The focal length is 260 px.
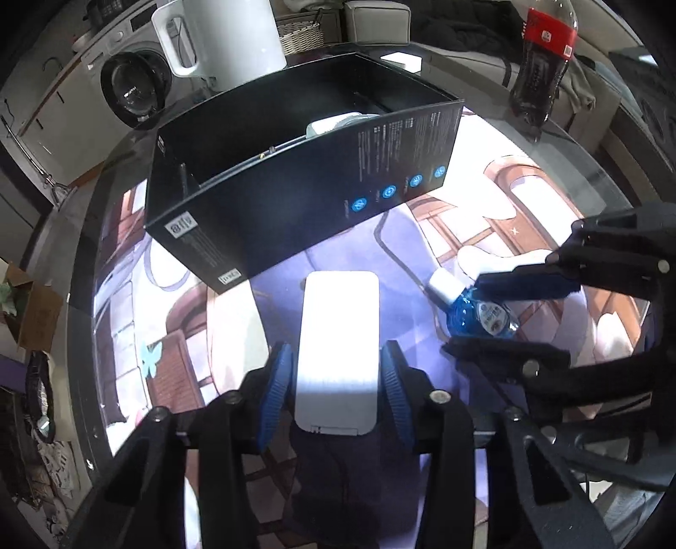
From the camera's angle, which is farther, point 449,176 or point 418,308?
point 449,176

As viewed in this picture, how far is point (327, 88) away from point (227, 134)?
0.095m

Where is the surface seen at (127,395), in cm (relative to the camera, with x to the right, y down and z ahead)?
(-14.8, 8.1, 12.6)

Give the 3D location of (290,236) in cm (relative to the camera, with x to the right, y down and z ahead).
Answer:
(-2.6, -2.5, 14.3)

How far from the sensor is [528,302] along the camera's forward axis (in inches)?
5.08

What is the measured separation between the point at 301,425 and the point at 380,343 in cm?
5.7

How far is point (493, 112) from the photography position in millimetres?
226

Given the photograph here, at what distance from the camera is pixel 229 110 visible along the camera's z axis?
0.159 m

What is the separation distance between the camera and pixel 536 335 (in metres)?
0.120

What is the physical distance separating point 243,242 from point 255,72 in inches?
14.85

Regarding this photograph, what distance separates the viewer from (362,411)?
0.354 feet

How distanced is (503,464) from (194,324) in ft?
0.555

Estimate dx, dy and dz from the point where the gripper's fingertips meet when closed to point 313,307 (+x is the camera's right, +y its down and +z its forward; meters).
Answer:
(-0.011, -0.021, 0.002)

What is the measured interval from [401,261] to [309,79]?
0.556 ft

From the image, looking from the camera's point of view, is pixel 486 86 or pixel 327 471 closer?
pixel 327 471

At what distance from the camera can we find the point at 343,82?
18.2cm

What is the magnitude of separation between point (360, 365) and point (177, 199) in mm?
144

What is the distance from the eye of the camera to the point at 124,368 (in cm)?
13.4

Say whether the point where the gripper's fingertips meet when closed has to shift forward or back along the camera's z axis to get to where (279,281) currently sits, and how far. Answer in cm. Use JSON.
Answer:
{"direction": "forward", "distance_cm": 2.1}

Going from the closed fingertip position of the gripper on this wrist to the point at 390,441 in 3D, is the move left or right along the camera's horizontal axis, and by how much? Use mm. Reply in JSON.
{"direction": "right", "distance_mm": 27}

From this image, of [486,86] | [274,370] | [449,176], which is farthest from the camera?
[486,86]

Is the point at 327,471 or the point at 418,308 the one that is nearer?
the point at 327,471

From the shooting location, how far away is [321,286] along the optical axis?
0.452 feet

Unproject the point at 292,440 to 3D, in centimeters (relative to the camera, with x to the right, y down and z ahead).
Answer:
(-2.2, 8.1, 11.3)

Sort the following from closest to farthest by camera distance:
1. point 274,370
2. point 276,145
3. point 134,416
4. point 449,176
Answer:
1. point 274,370
2. point 134,416
3. point 449,176
4. point 276,145

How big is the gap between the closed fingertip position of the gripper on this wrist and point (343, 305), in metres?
0.023

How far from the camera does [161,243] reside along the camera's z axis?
0.097 meters
